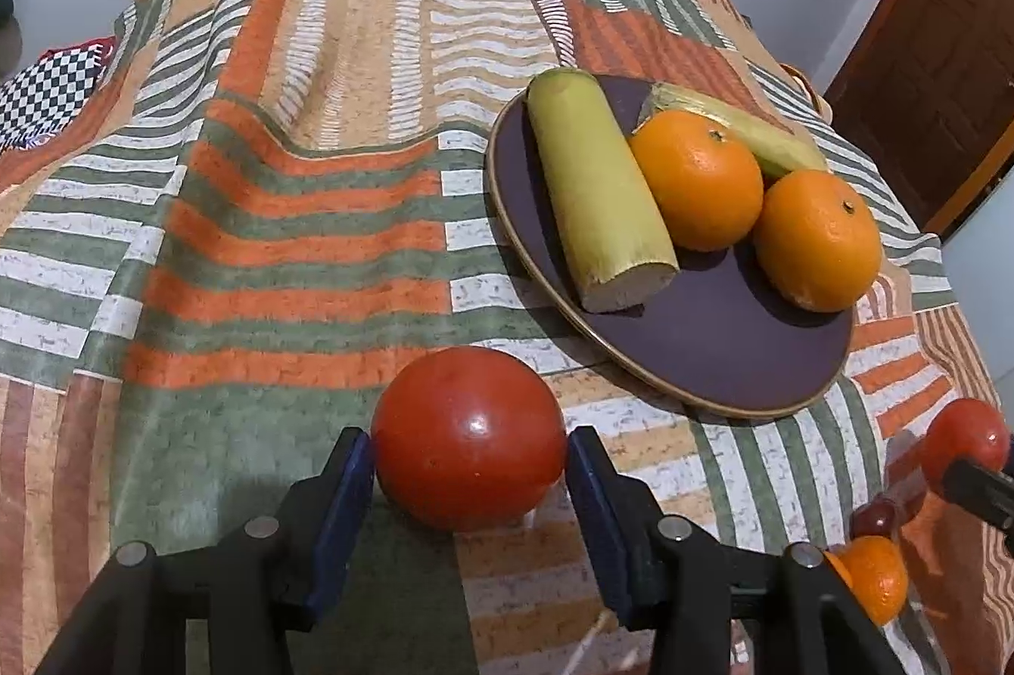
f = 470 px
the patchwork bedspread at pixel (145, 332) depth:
11.9 centimeters
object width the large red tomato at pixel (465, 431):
4.5 centimeters
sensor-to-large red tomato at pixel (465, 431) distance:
9.8 centimeters
